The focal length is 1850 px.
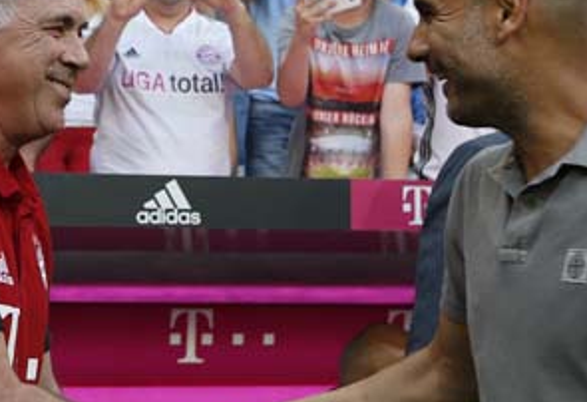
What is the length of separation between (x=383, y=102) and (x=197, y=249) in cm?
101

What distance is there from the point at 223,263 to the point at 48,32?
3.86m

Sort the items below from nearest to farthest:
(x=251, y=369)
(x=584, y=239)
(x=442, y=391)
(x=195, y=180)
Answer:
1. (x=584, y=239)
2. (x=442, y=391)
3. (x=195, y=180)
4. (x=251, y=369)

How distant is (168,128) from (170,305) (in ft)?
2.27

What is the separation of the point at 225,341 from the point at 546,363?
465cm

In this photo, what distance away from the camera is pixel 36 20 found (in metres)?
3.32

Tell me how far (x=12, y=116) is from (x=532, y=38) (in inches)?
41.1

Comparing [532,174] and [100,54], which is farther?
[100,54]

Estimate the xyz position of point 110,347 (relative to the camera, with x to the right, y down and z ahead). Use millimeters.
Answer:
(-700, 559, 7062)

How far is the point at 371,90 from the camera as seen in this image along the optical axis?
7.44m

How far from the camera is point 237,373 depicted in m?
7.20

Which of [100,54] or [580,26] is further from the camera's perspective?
[100,54]

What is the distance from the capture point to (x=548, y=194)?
2679mm

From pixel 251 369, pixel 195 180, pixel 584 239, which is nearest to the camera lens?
pixel 584 239

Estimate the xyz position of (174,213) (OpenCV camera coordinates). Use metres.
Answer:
(-0.39, 0.04, 6.05)

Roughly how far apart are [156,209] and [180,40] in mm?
1437

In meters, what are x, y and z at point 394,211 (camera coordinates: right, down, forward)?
(0.35, 0.04, 6.33)

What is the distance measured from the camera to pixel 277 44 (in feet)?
26.9

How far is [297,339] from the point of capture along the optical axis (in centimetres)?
725

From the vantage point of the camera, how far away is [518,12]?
8.93 feet

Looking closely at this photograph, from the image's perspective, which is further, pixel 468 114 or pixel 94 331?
pixel 94 331

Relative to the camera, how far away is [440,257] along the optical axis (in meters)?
4.13

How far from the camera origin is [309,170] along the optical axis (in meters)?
7.38
